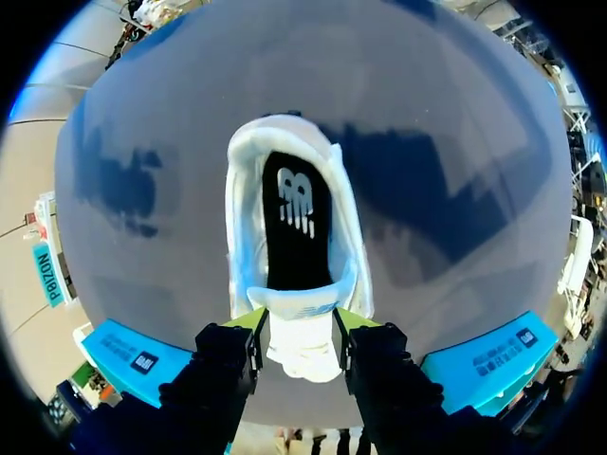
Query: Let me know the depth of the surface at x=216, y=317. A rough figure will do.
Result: The distance between the camera and the surface at x=216, y=317 comes out to 26 cm.
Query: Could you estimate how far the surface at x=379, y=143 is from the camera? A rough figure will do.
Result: The camera is separated from the surface at x=379, y=143 by 18 cm.
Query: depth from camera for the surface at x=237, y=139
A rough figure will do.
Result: From the lens, the surface at x=237, y=139 is about 8 cm away.
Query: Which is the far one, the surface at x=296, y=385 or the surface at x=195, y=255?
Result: Between the surface at x=296, y=385 and the surface at x=195, y=255, the greater distance from the camera belongs to the surface at x=296, y=385.
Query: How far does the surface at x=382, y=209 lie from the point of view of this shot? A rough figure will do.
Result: Seen from the camera, the surface at x=382, y=209 lies at a depth of 20 cm.
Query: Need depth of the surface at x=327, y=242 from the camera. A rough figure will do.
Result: Along the camera's viewing axis, the surface at x=327, y=242 is 17 cm out.
